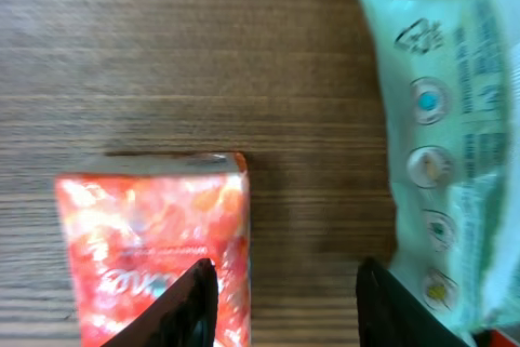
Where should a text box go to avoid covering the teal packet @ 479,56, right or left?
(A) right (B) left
B
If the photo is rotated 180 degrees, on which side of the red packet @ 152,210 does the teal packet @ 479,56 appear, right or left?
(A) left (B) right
A
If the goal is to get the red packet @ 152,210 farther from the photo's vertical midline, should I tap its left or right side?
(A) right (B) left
A
